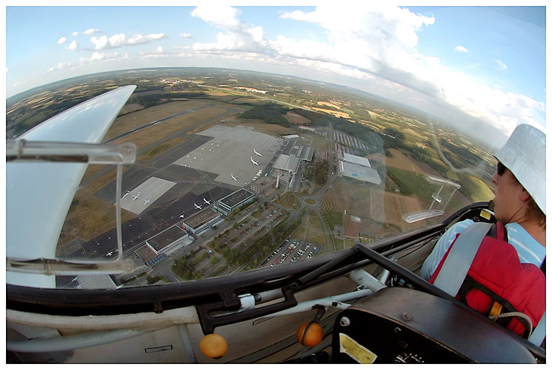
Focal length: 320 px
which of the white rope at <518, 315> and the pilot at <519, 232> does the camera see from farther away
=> The pilot.
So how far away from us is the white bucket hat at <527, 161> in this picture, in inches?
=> 36.8 inches.
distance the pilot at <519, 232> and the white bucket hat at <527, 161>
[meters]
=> 0.216 meters.
